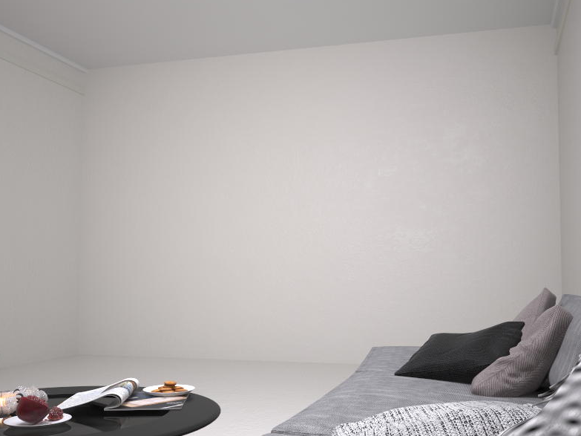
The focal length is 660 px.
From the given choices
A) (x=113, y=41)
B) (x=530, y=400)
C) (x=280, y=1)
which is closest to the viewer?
(x=530, y=400)

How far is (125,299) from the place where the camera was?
7234 mm

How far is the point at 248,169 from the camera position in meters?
6.93

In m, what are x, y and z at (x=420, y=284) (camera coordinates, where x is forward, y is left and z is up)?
(6.28, -1.25, -0.64)

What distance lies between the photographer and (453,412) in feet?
3.23

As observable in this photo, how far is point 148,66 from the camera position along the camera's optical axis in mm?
7406

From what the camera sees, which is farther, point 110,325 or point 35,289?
point 110,325

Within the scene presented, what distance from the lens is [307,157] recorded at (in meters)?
6.75

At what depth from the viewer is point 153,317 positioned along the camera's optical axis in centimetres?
711

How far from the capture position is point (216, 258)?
22.8 feet

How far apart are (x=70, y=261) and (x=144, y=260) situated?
0.82 m

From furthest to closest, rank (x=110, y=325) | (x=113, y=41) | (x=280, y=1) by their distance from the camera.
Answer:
(x=110, y=325), (x=113, y=41), (x=280, y=1)

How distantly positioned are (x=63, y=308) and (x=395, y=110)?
4080 mm

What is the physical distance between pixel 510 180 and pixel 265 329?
2.83m

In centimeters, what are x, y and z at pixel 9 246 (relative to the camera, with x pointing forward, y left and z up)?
(640, 269, -27)

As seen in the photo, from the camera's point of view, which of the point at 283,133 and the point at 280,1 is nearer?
the point at 280,1

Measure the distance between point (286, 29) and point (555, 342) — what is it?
16.1 ft

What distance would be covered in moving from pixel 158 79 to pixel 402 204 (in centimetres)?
305

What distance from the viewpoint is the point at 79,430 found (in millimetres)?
1684

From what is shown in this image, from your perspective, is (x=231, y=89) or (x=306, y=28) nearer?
(x=306, y=28)

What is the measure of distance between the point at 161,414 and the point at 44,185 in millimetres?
5558

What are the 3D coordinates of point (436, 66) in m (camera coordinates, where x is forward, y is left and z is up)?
(6.43, -1.43, 1.48)

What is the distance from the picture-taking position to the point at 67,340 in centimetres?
719
